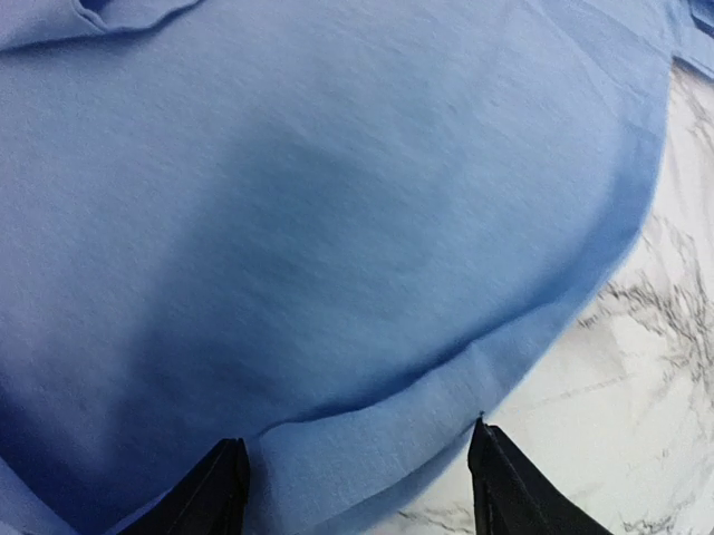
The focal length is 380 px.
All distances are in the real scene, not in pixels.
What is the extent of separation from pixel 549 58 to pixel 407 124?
0.254ft

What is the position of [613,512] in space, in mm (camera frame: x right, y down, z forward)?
(149, 139, 148)

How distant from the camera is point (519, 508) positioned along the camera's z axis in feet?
0.20

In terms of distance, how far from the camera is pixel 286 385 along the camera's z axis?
0.11 meters

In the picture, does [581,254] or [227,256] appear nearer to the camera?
[227,256]

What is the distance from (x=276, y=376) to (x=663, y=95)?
0.779 ft

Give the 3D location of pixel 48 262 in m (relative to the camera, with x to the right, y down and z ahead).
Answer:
(-0.091, -0.001, 0.092)

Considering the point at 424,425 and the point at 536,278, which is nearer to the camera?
the point at 424,425

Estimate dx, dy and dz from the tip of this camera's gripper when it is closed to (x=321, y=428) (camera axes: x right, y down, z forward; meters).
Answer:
(-0.009, -0.004, 0.010)

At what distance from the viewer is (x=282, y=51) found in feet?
0.35

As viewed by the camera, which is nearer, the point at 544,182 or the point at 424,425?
the point at 424,425

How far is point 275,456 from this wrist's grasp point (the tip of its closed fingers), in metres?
0.02

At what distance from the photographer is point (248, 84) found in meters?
0.10

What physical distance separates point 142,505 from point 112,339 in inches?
2.28

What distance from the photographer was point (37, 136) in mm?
89

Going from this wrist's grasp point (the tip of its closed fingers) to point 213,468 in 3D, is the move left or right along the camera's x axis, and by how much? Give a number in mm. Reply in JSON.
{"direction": "left", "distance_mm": 32}

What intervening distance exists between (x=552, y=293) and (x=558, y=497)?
8.4 centimetres

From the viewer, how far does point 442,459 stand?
0.378ft

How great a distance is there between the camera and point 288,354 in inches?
4.25

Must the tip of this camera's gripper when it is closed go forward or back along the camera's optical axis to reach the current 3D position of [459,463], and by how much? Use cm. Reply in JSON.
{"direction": "forward", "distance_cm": 2.9}

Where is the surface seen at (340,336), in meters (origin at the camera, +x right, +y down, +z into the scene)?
(-0.002, 0.021, 0.112)

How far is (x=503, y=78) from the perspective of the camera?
0.12m

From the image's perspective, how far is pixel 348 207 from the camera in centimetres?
11.1

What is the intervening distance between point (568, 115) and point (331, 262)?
0.11m

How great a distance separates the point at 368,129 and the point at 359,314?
5.6 centimetres
